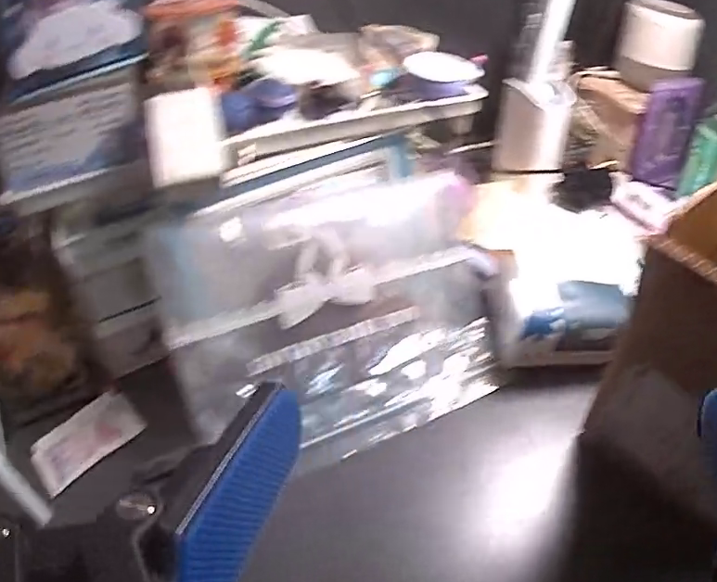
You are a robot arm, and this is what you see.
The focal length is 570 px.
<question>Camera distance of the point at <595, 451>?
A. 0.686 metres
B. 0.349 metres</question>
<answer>B</answer>
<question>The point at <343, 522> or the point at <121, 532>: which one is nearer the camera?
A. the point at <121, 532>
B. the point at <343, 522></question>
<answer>A</answer>
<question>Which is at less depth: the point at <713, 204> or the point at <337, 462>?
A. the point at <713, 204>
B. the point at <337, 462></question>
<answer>A</answer>
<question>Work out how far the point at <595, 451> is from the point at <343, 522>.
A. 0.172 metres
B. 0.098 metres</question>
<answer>A</answer>
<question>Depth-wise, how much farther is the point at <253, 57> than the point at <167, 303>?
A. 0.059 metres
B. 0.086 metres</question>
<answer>B</answer>
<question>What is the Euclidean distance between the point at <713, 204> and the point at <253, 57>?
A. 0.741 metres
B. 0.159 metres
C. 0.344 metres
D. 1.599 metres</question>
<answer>C</answer>
